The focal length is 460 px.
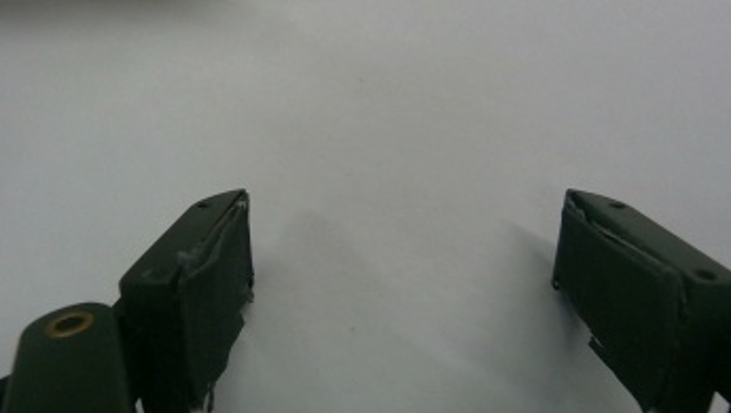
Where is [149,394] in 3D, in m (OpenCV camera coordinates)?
(-0.030, 0.026, 0.065)

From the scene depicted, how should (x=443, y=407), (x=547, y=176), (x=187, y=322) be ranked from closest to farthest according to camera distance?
(x=187, y=322) → (x=443, y=407) → (x=547, y=176)

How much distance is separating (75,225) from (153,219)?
2.0cm

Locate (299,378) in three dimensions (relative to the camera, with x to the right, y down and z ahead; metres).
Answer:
(-0.014, 0.037, 0.100)

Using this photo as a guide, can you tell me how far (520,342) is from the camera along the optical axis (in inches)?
4.04

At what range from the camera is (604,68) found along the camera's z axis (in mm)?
141

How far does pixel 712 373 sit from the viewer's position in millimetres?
63

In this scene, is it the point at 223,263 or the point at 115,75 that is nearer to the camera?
the point at 223,263

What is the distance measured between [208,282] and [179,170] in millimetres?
64

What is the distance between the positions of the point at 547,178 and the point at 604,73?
4.5 cm

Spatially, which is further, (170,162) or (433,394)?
(170,162)

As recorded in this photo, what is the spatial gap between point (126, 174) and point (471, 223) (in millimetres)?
92

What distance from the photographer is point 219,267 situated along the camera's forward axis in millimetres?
74

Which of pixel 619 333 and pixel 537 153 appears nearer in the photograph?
pixel 619 333

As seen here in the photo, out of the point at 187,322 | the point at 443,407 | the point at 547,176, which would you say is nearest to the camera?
the point at 187,322

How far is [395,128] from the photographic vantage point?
13.0 cm

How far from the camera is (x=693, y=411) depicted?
65 mm

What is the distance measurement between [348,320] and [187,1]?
123 millimetres

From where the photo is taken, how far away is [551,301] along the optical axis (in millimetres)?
107

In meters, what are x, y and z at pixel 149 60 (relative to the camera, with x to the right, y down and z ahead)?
(-0.068, -0.046, 0.142)

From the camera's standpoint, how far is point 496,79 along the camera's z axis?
13.9 cm

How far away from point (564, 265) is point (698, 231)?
0.046m

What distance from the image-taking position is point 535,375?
0.099 metres
